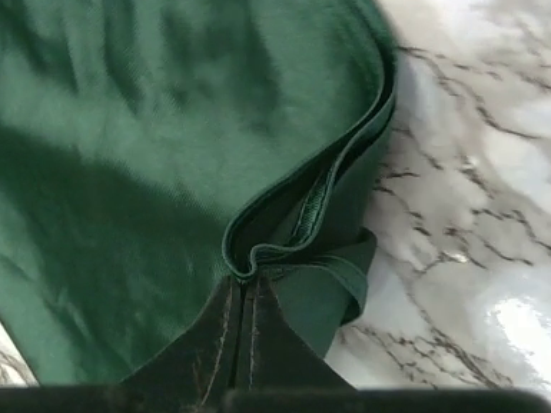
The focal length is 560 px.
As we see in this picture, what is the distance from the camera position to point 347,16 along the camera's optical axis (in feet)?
0.554

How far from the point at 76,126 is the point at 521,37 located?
0.174 metres

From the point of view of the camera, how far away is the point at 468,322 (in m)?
0.178

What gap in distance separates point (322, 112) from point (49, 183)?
0.141 m

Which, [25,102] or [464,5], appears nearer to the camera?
[464,5]

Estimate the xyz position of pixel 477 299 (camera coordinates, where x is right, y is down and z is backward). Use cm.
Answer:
(6.3, 2.9, -17.4)

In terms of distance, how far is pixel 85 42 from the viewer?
0.223 meters

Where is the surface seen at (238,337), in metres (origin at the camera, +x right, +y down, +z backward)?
(-0.007, 0.024, -0.100)

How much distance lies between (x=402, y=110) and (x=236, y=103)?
59 millimetres

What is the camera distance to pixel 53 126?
24.4 centimetres

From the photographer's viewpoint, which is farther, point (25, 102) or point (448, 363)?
point (25, 102)

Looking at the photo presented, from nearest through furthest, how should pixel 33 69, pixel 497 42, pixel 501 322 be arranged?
pixel 497 42 < pixel 501 322 < pixel 33 69

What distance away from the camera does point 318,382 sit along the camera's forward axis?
0.081m

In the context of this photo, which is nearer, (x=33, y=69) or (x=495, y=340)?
(x=495, y=340)

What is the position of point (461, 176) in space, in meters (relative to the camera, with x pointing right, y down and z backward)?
(0.055, -0.009, -0.166)

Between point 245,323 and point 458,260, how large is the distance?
0.297 feet

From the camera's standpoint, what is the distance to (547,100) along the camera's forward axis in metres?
0.150

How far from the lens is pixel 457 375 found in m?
0.184

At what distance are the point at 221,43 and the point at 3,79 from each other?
0.119 m

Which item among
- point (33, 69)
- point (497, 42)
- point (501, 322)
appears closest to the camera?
point (497, 42)

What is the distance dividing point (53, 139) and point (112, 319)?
86 mm

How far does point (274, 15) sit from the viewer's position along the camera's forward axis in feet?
0.592

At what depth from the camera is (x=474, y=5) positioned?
0.498 ft
